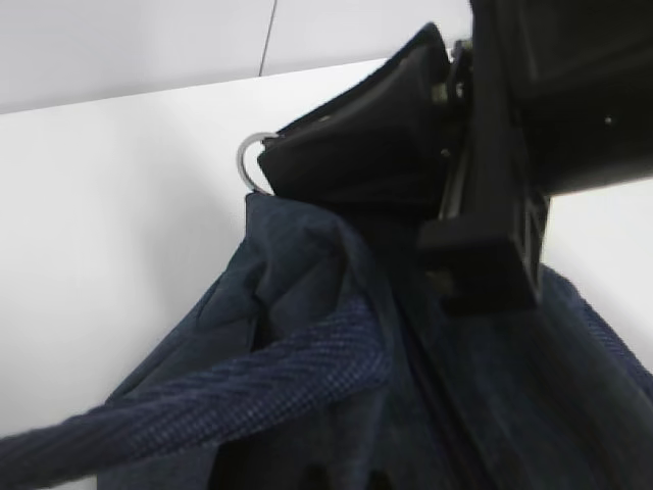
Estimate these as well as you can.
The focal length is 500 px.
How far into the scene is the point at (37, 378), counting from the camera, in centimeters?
Approx. 26.9 centimeters.
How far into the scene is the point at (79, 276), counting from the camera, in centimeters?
Approx. 30.6 centimeters.
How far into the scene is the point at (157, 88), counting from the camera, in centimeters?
Approx. 42.9 centimeters.
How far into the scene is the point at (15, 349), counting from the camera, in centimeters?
Approx. 27.4 centimeters.
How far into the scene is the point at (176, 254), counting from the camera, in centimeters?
Approx. 33.2 centimeters.
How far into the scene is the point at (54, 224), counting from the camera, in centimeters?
Approx. 31.8 centimeters.
